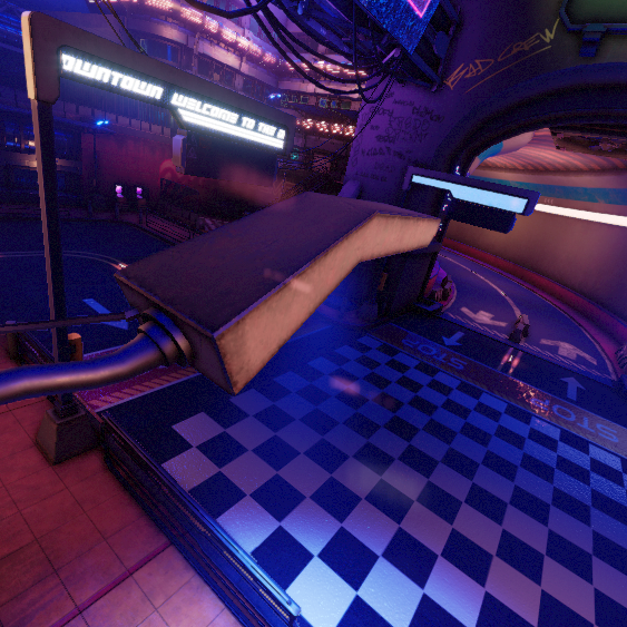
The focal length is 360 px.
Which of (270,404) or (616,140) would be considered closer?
(270,404)

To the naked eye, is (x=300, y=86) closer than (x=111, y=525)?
No

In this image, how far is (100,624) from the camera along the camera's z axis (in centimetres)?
477

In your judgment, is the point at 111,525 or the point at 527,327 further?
the point at 527,327

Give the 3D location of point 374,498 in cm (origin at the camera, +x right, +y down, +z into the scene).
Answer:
(141, 424, 794)

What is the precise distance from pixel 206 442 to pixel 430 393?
8.15 meters

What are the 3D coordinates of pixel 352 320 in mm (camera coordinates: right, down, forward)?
(1942, 373, 17515)

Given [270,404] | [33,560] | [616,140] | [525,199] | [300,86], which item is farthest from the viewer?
[300,86]

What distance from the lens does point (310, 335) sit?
15280 mm

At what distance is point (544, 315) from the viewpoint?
28.0 m

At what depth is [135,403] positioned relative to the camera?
30.2ft

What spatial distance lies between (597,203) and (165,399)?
4012 cm

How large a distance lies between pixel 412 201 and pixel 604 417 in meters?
12.6

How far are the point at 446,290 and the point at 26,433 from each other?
23449 millimetres

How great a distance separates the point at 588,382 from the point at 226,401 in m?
17.5

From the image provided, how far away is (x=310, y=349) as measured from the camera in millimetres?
14126

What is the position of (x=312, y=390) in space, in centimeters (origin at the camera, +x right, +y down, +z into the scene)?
(-2, 252, 1147)

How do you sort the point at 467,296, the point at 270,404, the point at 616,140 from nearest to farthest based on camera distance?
the point at 270,404 < the point at 616,140 < the point at 467,296

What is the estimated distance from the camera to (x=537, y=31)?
14.1 metres

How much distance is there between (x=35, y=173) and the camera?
25.1 m

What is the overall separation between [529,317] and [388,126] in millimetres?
17738

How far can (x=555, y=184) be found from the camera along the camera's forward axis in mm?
37425

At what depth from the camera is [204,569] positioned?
220 inches
